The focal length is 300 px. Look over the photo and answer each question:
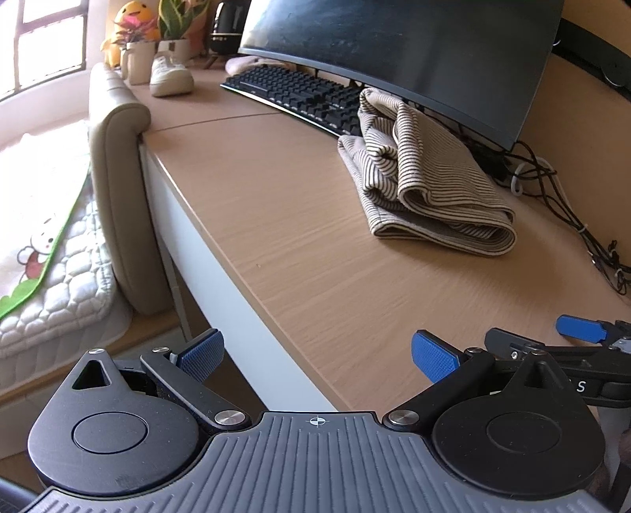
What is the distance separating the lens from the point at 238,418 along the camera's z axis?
6.0 cm

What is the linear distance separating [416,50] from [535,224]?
0.33 m

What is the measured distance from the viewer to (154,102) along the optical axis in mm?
532

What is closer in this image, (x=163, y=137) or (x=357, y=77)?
(x=163, y=137)

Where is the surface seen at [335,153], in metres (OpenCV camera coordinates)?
(0.021, -0.149, 0.386)

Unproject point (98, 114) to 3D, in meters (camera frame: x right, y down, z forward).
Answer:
(-0.392, -0.263, 0.365)

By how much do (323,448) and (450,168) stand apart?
27.7 cm

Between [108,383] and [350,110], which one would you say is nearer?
[108,383]

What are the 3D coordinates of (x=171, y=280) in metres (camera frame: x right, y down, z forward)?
(-0.328, 0.039, 0.598)

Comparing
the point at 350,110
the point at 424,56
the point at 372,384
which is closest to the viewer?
the point at 372,384

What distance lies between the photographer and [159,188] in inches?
13.71

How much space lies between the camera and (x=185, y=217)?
0.28 metres

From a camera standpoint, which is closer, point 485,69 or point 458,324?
point 458,324

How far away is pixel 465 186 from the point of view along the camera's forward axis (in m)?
0.26

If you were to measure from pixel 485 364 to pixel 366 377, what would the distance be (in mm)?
90

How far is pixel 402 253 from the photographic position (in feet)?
0.81

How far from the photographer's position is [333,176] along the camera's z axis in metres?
0.33

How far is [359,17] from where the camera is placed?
39.7 cm

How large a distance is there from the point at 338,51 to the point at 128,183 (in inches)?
18.09

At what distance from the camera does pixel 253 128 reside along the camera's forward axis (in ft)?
1.39

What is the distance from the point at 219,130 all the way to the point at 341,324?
36.7cm

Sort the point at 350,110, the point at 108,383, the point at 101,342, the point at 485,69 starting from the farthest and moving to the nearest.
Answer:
1. the point at 101,342
2. the point at 350,110
3. the point at 485,69
4. the point at 108,383

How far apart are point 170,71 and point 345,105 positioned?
0.47m
